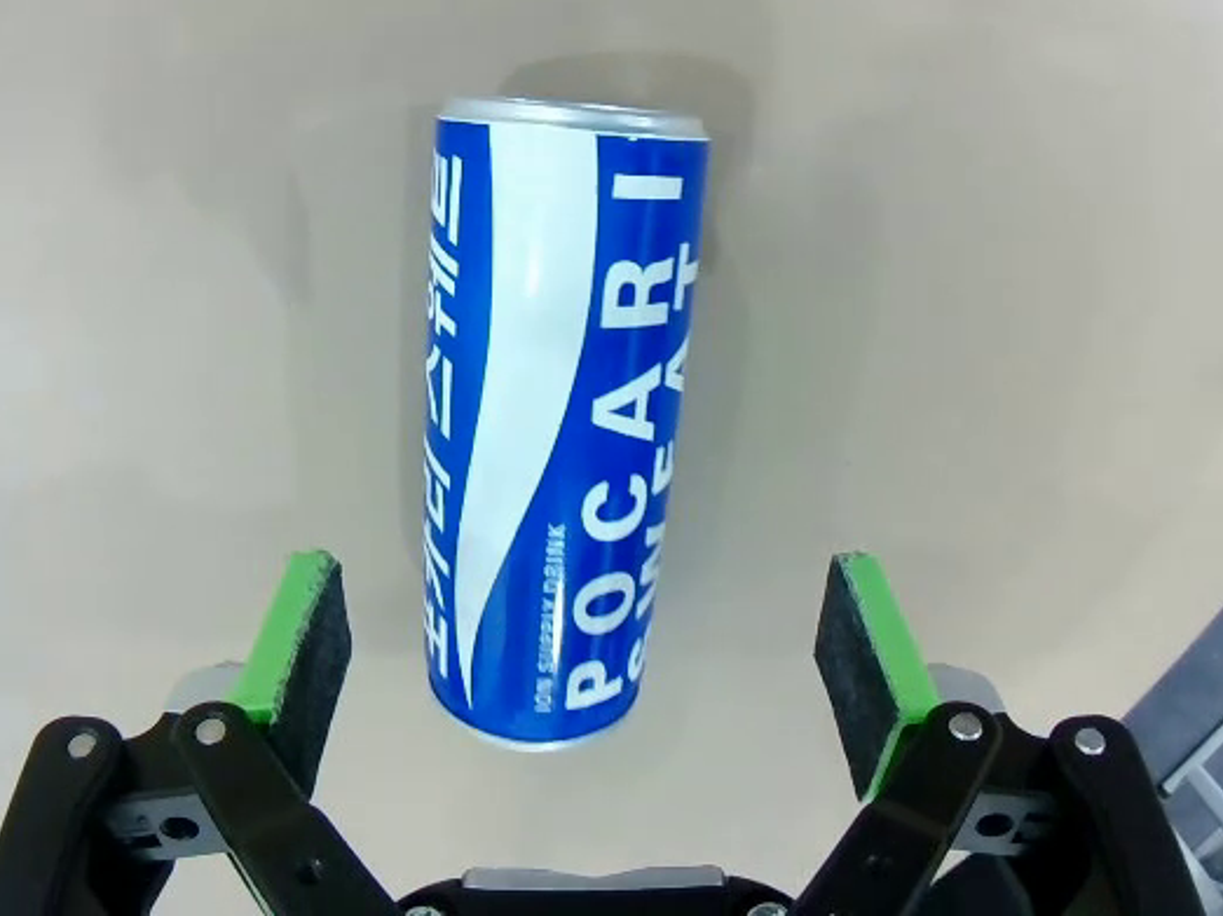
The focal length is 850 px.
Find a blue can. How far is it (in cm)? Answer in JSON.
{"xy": [561, 202], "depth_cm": 13.8}
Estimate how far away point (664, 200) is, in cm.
14.1
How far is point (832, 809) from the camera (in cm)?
26.7
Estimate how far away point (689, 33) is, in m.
0.180
